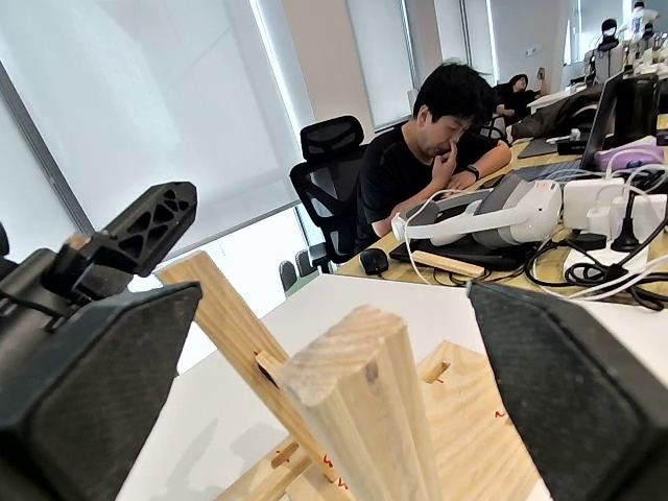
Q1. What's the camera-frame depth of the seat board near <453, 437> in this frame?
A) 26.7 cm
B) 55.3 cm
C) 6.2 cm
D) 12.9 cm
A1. A)

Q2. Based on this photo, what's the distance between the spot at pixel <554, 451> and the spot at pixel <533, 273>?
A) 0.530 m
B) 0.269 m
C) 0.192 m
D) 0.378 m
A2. A)

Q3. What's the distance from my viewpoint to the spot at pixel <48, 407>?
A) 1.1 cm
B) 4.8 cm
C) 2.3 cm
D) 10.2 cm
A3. B)

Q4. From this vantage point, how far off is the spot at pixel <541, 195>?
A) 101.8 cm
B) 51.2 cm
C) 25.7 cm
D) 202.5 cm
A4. B)

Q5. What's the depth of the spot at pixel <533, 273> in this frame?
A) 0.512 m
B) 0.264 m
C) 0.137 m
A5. A)

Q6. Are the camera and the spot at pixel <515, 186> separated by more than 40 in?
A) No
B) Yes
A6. A)

